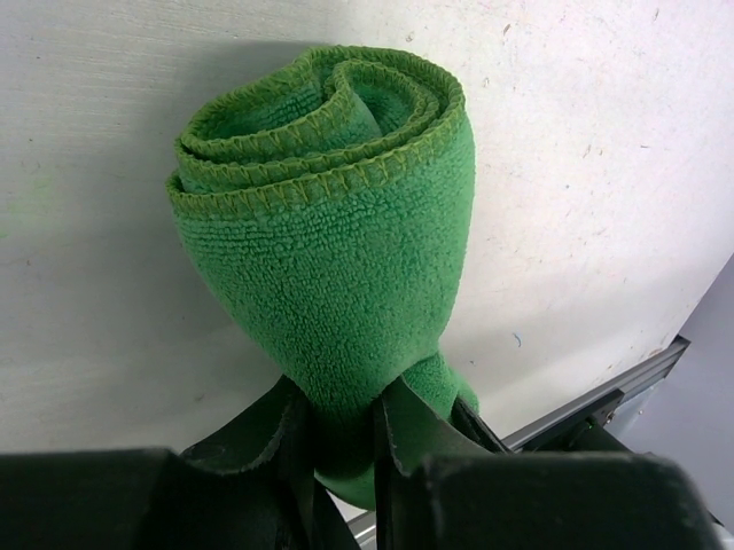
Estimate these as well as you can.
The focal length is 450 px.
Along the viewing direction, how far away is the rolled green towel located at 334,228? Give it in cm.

Approximately 8.1 cm.

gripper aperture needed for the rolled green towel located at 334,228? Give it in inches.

Approximately 2.4 in.

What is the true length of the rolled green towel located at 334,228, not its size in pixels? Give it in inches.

Approximately 3.6 in.

